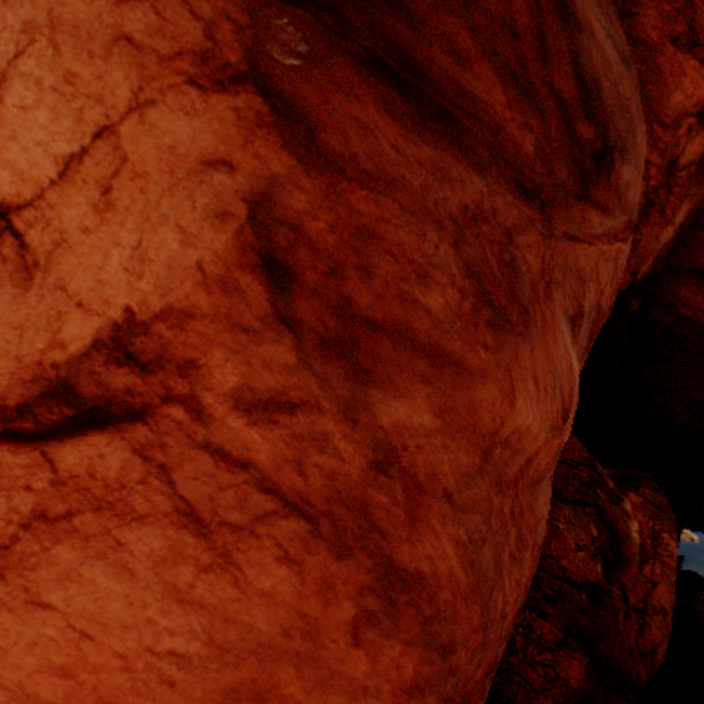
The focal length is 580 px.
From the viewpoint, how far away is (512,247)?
8922 mm

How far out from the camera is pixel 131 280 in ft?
23.3

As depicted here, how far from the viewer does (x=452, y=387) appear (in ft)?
24.6

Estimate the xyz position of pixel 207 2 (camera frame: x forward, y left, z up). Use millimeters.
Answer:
(8191, 1651, 4177)

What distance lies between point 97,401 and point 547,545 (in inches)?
429

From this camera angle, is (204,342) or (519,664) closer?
(204,342)

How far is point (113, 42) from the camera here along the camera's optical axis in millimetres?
7813

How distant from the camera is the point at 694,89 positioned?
14.7 m

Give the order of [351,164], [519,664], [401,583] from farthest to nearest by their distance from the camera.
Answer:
[519,664] → [351,164] → [401,583]

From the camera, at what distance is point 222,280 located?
6942 millimetres

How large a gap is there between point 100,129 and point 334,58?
301 cm

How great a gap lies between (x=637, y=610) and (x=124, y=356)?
12.9m

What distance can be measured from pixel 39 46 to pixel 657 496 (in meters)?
16.2

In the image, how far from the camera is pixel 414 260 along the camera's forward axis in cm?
751

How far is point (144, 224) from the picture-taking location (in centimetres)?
719

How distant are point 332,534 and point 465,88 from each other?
6.99 meters

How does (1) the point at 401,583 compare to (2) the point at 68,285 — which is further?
(2) the point at 68,285

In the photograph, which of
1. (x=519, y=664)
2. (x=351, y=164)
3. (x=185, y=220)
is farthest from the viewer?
(x=519, y=664)

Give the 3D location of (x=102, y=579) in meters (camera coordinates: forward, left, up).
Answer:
(6.29, 2.58, -2.43)

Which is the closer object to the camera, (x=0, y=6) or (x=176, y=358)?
(x=176, y=358)

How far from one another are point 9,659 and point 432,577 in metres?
4.48

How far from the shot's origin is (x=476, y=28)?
9.59 meters

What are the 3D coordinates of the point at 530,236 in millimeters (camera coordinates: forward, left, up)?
(9226, -2879, 1784)
